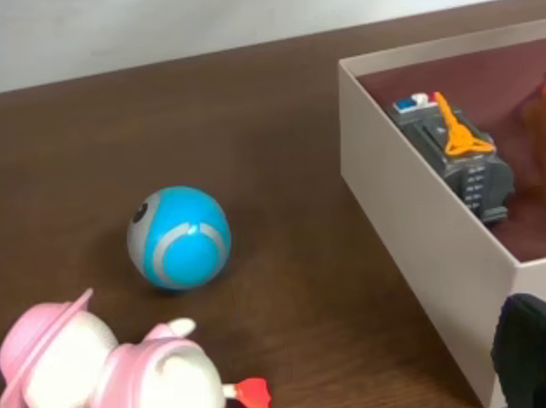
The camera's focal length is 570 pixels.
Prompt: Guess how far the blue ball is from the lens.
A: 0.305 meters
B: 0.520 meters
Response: A

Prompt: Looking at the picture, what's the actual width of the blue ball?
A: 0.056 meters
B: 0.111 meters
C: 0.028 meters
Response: A

